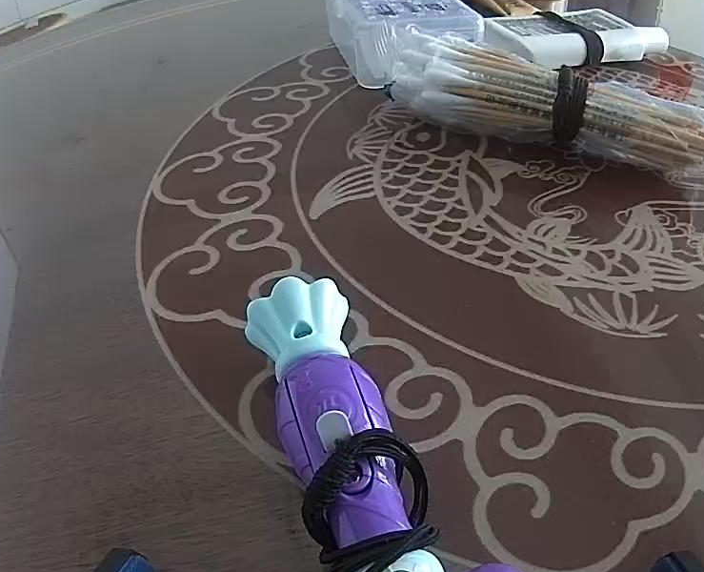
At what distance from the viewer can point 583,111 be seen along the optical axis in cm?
19.6

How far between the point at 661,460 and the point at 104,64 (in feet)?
1.19

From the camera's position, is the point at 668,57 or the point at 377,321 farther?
the point at 668,57

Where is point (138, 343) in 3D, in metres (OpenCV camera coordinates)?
(-0.060, 0.015, 0.158)

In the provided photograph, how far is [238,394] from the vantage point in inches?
5.60

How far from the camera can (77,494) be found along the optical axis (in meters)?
0.12

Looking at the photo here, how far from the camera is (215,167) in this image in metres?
0.22

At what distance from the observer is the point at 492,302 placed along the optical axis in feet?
0.52

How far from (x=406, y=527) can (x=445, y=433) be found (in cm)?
3.6

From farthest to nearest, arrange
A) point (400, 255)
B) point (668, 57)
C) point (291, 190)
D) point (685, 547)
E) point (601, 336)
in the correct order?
point (668, 57), point (291, 190), point (400, 255), point (601, 336), point (685, 547)

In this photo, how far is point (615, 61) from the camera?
0.915ft

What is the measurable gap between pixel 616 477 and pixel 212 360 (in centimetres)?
10.5

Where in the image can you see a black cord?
(370, 501)

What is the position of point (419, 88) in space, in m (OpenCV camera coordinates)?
(0.024, -0.075, 0.212)

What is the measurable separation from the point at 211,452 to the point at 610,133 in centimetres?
17.1

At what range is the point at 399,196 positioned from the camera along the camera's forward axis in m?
0.20

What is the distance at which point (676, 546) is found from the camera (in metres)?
0.10

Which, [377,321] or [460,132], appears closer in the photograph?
[377,321]
